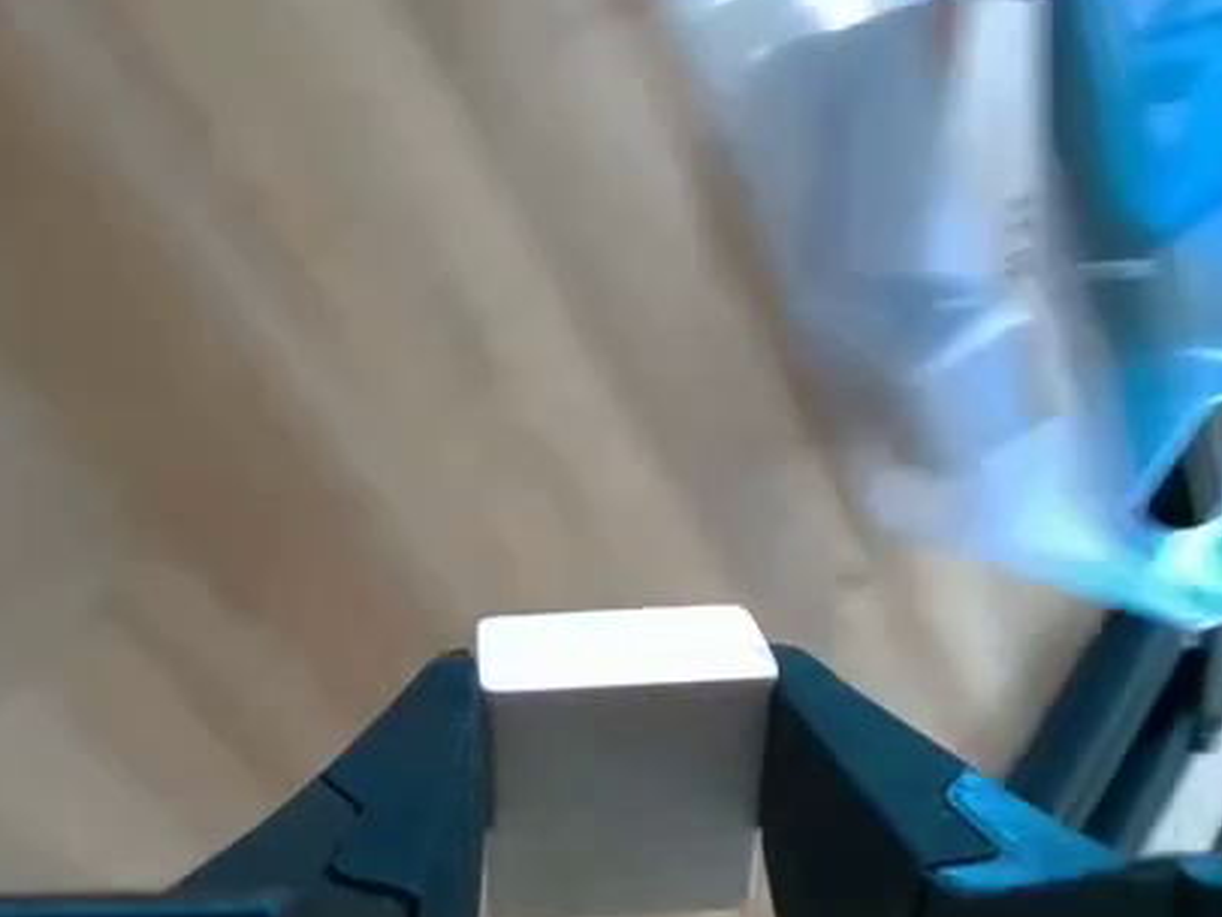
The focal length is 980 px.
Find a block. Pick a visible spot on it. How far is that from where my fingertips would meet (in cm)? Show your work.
Where the fingertips would meet: pixel (611, 695), depth ≈ 10.9 cm
Block: pixel (629, 692), depth ≈ 9.5 cm
Forward = object depth - fingertip depth = 9.5 - 10.9 = -1.4 cm
Right of the fingertips ≈ 0.0 cm
Down from the fingertips ≈ -0.3 cm
Straight-line distance = sqrt(forward^2 + right^2 + down^2) = sqrt((-1.4)^2 + 0.0^2 + (-0.3)^2) = 1.4 cm
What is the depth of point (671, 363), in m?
0.229
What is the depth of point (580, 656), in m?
0.099
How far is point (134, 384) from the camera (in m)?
0.159
